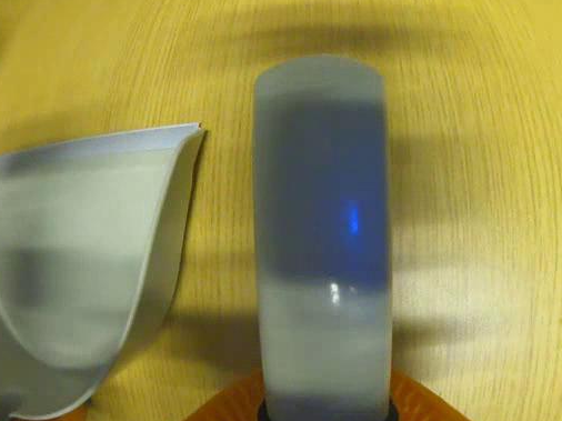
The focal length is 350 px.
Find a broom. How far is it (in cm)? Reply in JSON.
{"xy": [322, 271], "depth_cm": 8.7}
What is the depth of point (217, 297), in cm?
15.4
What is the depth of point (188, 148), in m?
0.15
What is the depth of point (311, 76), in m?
0.09
